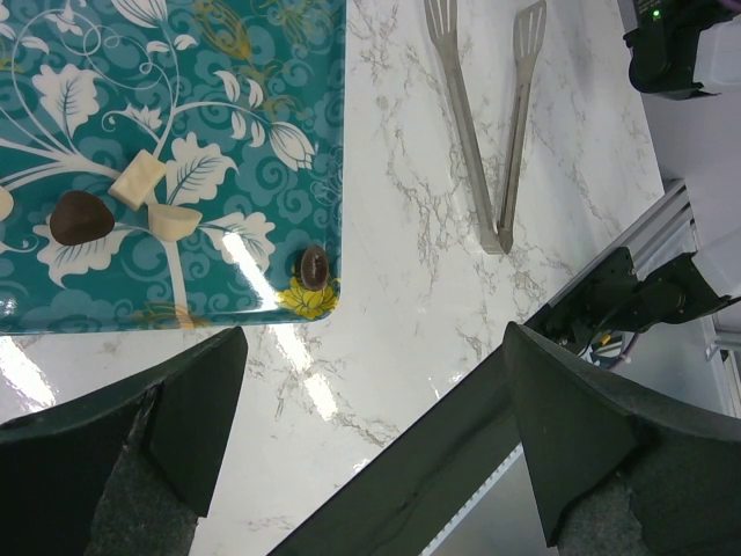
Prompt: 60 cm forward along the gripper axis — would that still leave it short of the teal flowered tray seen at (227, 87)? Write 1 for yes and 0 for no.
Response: 0

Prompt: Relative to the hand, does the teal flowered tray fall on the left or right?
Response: Left

